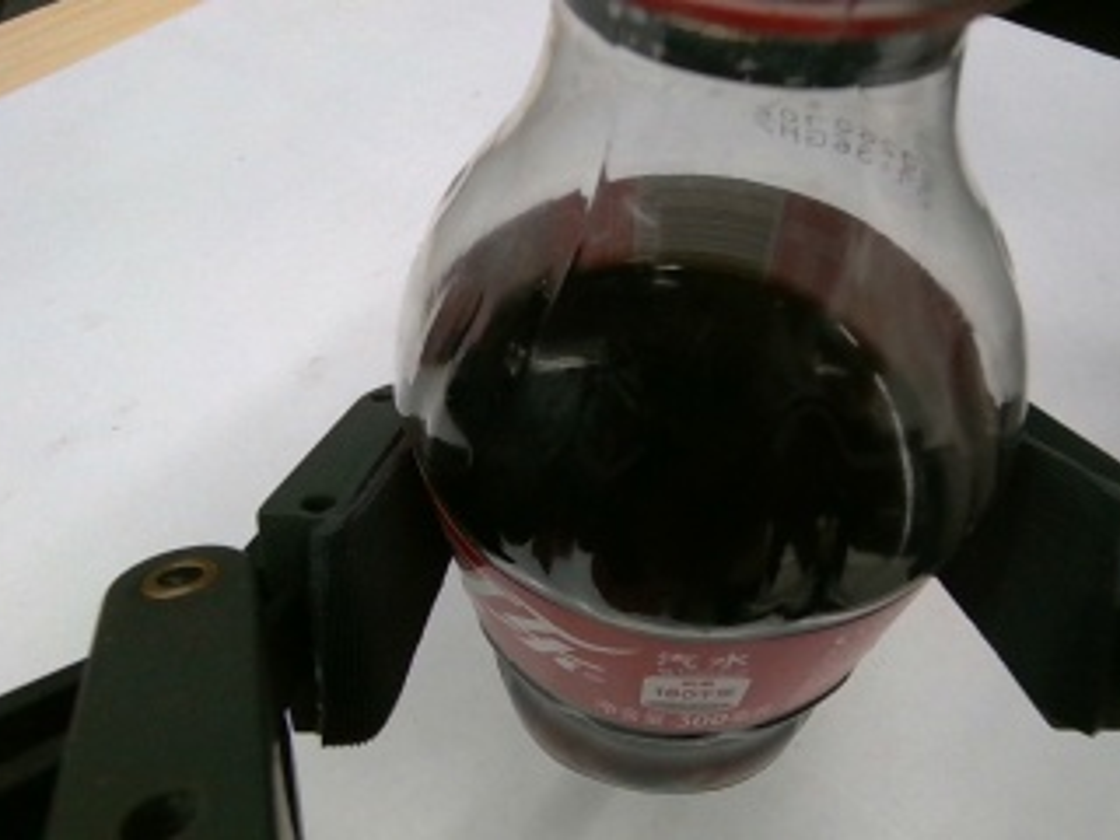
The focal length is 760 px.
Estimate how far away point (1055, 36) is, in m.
0.400
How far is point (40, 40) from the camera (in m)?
0.384
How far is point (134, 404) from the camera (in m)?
0.244
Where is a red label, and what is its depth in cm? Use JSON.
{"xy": [659, 684], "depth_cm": 8.2}
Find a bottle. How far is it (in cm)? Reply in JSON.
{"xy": [708, 351], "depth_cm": 6.5}
